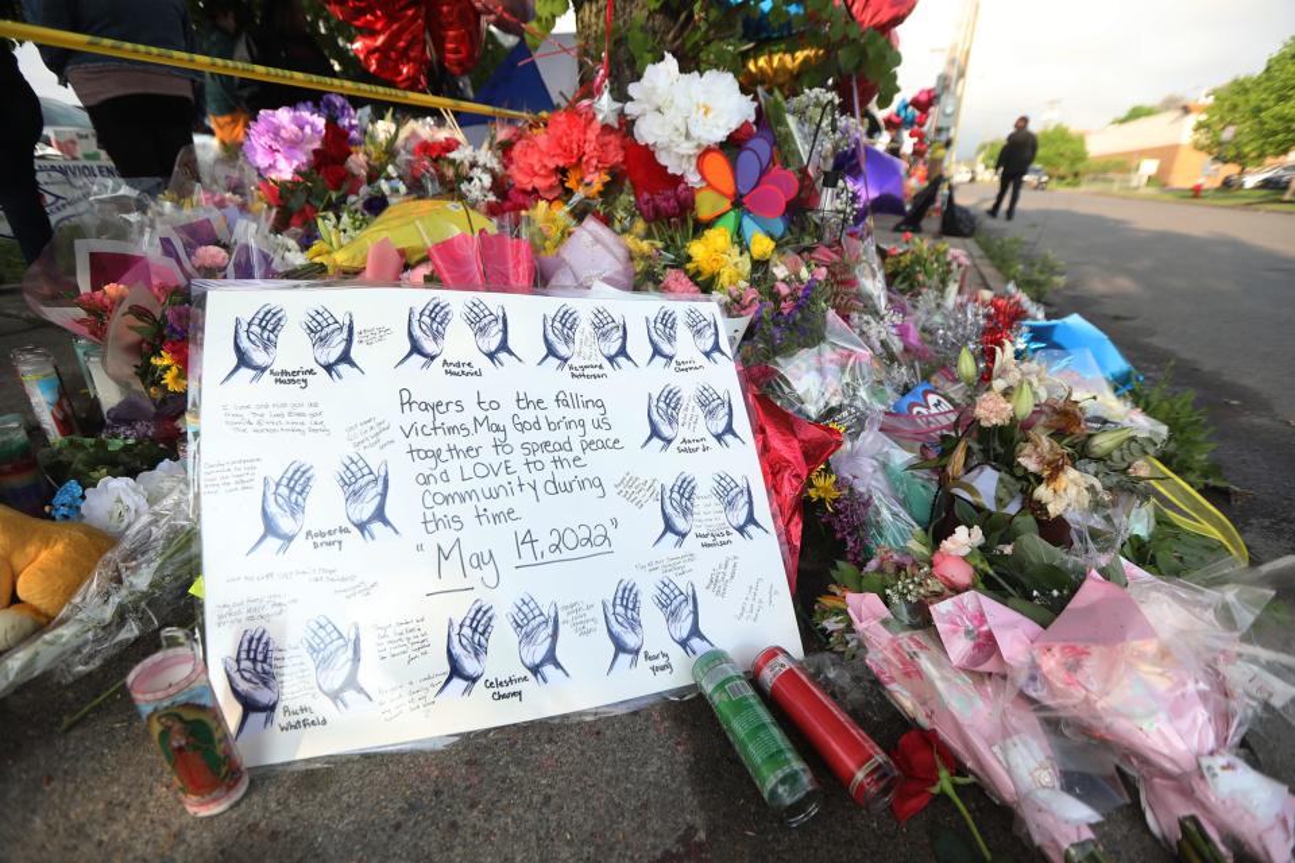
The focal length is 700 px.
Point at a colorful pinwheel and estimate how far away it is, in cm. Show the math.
Location: (746, 189)
Edges: (699, 155), (785, 221)
Size in pixels = sqrt((785 - 699)^2 + (221 - 155)^2) = 108 px
Actual size: about 20.1 cm
Distance from the camera = focal length * actual size / size in pixels = 700 * 20.1 / 108 = 130.3 cm
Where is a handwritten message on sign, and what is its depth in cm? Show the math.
Location: (471, 509)
Edges: (204, 525), (762, 492)
Size in pixels = sqrt((762 - 204)^2 + (525 - 492)^2) = 559 px
Actual size: about 68.1 cm
Distance from the camera = focal length * actual size / size in pixels = 700 * 68.1 / 559 = 85.3 cm
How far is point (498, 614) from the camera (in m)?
0.819
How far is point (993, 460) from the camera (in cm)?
98.6
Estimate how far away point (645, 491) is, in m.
0.927
